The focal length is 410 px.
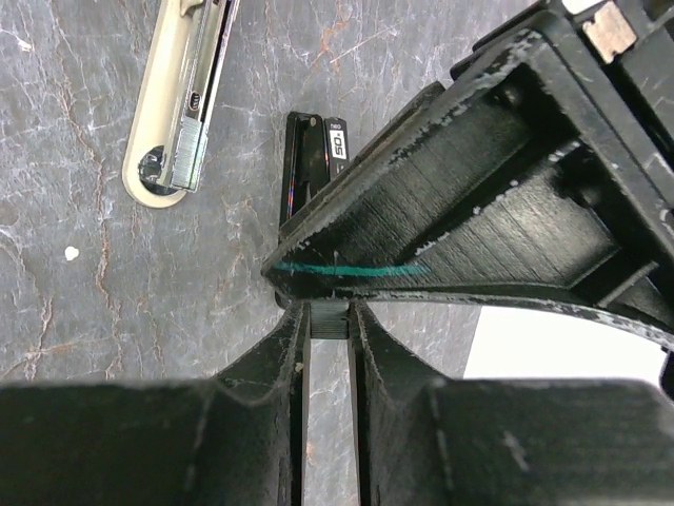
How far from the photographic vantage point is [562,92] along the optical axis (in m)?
0.081

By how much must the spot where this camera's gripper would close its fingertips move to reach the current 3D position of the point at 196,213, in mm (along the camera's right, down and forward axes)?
(-85, -44, 111)

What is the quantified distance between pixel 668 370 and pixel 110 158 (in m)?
0.275

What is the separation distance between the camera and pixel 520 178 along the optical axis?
0.093 metres

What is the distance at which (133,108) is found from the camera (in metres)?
0.220

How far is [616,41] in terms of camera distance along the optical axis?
0.267 ft

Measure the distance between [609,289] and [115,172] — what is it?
0.748 ft

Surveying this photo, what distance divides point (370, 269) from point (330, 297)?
0.045ft

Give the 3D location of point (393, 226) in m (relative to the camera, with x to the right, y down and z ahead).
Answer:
(0.015, -0.007, 0.106)

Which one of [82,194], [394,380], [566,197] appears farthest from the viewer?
[82,194]

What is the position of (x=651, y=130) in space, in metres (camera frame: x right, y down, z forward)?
(0.070, -0.027, 0.090)

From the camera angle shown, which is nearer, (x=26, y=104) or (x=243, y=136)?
(x=26, y=104)

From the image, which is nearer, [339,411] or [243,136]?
[243,136]

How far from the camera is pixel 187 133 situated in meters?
0.214

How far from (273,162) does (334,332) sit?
0.185 m

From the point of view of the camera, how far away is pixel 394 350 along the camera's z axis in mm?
95

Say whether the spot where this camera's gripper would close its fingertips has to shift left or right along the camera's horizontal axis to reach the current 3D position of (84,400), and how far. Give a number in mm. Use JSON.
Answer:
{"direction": "left", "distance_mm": 18}

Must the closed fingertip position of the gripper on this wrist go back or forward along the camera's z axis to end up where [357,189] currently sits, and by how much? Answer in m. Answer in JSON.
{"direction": "back", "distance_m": 0.046}

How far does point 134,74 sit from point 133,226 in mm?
82

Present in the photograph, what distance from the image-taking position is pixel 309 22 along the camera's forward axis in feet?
0.928

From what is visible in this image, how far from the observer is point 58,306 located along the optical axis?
0.217 m

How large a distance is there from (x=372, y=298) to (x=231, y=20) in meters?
0.187

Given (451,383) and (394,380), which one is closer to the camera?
(451,383)

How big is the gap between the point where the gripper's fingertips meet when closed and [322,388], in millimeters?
272

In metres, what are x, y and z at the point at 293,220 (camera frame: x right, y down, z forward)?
(-0.016, -0.012, 0.156)

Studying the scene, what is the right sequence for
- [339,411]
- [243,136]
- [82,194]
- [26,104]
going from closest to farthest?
[26,104]
[82,194]
[243,136]
[339,411]

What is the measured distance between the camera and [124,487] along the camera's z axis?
29 mm
